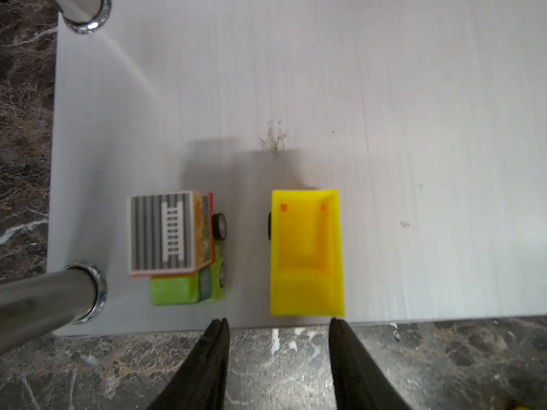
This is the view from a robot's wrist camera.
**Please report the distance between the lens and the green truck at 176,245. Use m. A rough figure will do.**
It's about 0.09 metres away.

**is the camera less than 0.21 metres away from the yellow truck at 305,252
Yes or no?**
Yes.

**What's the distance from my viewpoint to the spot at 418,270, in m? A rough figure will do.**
0.11 metres or so.

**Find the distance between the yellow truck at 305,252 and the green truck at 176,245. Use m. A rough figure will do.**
roughly 0.05 metres

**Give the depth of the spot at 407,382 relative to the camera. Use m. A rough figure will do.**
0.17 metres.

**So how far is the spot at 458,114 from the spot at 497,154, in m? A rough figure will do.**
Approximately 0.03 metres.

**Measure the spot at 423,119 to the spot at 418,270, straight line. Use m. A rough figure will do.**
Just about 0.07 metres.

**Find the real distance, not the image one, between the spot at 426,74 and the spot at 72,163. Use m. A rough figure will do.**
Estimated: 0.20 metres.

